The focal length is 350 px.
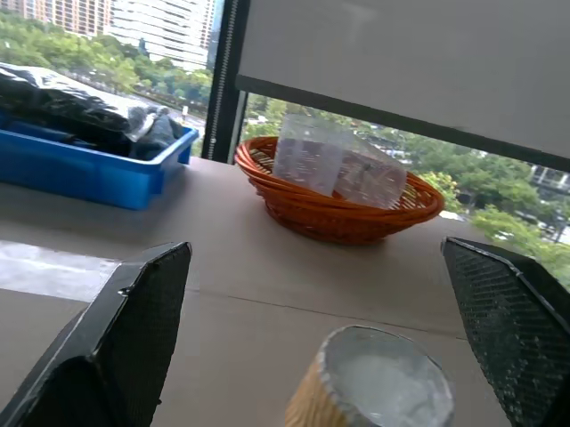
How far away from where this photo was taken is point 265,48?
2.261 ft

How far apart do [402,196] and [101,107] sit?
393 mm

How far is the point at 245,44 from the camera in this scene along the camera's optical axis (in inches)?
27.21

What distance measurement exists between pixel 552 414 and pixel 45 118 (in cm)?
43.6

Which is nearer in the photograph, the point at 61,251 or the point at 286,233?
the point at 61,251

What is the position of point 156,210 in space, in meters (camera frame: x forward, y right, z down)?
(0.395, -0.139, -0.003)

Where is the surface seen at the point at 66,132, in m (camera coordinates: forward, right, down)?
(0.363, -0.222, -0.084)

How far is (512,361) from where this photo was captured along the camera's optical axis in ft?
0.231

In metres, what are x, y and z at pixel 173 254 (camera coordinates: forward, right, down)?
(0.088, -0.027, 0.011)

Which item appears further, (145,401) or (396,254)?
(396,254)

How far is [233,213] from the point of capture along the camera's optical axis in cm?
43.3

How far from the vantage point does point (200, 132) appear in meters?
0.831

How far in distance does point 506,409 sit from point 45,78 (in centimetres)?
48.3

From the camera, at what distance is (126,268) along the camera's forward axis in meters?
0.074

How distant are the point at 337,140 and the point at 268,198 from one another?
4.44 inches

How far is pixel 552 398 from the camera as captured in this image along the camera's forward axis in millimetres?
61

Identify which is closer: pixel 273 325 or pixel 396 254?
pixel 273 325

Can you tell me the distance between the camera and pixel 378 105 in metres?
0.730

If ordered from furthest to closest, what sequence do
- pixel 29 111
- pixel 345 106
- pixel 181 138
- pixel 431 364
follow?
pixel 345 106, pixel 181 138, pixel 29 111, pixel 431 364

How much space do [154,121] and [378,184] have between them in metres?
0.296

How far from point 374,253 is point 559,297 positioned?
347mm

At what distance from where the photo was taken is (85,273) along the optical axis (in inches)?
10.41

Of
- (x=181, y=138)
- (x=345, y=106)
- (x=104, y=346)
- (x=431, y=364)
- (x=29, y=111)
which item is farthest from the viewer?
(x=345, y=106)
